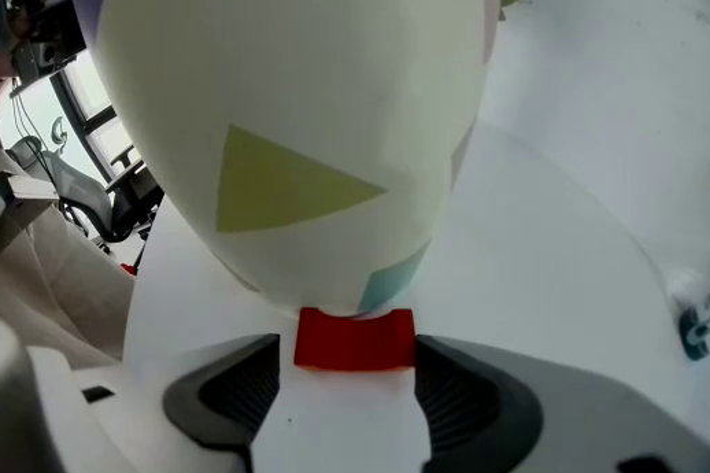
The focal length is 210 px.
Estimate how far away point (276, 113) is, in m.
0.037
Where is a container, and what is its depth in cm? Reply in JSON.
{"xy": [302, 93], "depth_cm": 3.5}
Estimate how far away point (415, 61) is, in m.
0.033
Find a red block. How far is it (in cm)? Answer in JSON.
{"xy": [354, 340], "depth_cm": 10.7}
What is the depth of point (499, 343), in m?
0.119
